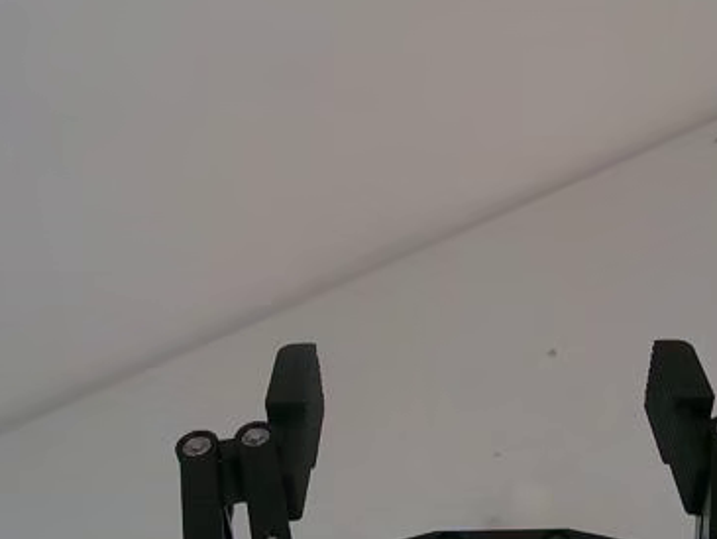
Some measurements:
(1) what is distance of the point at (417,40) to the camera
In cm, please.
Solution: roughly 48.0 centimetres
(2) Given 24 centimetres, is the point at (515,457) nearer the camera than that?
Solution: no
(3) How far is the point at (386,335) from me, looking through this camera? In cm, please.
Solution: roughly 46.8 centimetres
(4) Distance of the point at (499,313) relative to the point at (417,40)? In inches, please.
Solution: roughly 6.9 inches
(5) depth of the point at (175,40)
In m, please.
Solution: roughly 0.415 metres
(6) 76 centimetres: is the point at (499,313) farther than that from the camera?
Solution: no
